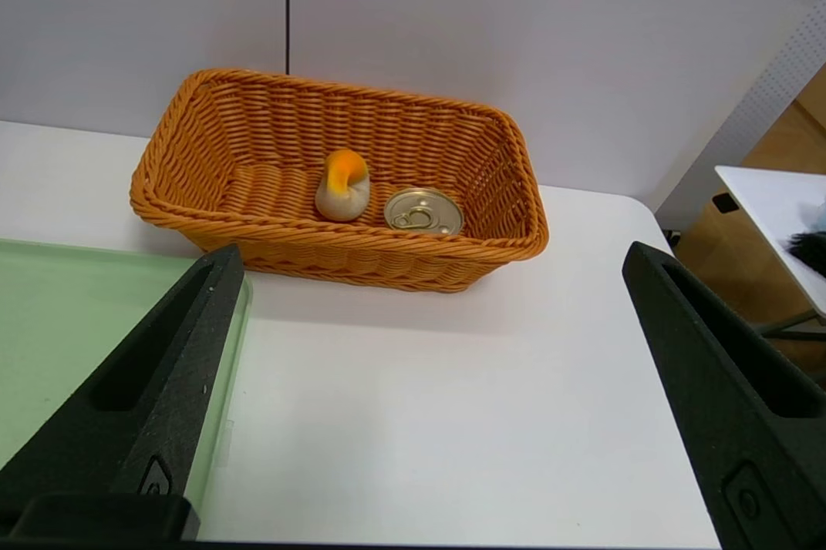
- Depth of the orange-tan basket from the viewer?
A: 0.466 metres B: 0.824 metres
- A
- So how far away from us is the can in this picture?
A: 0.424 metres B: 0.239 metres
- A
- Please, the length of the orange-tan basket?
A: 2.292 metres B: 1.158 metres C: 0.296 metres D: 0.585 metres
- C
